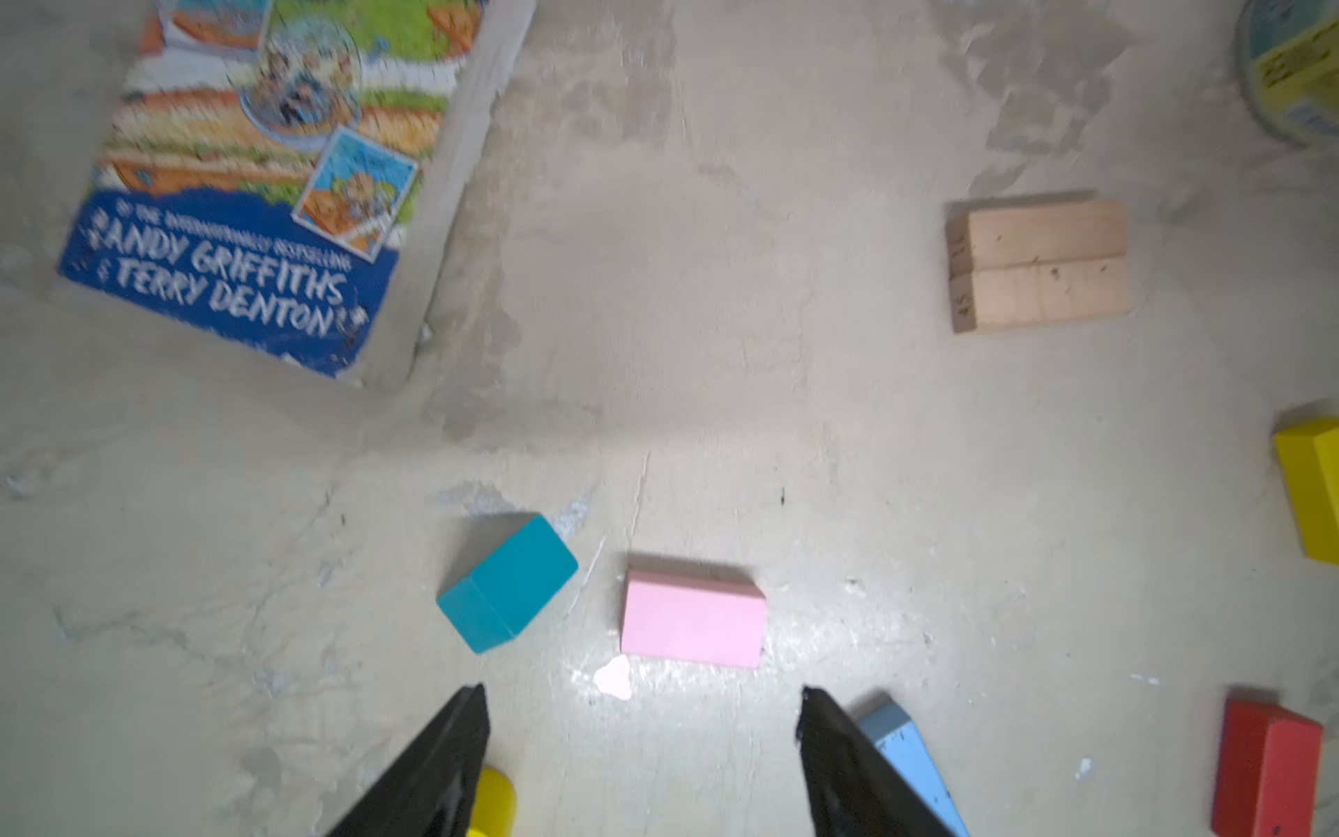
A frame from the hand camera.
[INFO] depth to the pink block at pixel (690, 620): 0.20 m
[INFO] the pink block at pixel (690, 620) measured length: 0.06 m
